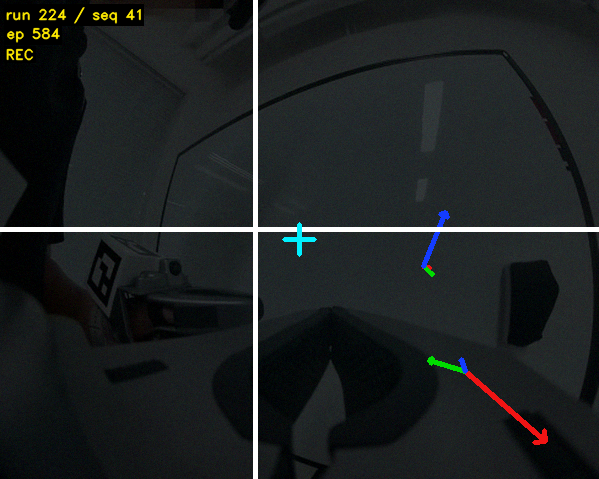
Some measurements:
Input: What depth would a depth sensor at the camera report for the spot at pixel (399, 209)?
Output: 26.0 centimeters.
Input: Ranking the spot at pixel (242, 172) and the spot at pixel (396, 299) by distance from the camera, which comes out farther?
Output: The spot at pixel (242, 172).
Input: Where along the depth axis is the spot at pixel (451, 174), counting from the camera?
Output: 22.0 centimeters.
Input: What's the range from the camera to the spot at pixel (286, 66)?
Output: 97.0 centimeters.
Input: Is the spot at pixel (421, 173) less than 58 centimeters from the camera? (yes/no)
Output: Yes.
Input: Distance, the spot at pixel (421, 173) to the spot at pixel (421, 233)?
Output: 10.0 centimeters.
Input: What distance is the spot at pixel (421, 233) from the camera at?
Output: 24.0 centimeters.
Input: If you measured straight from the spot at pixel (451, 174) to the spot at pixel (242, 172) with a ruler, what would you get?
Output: 46.6 centimeters.
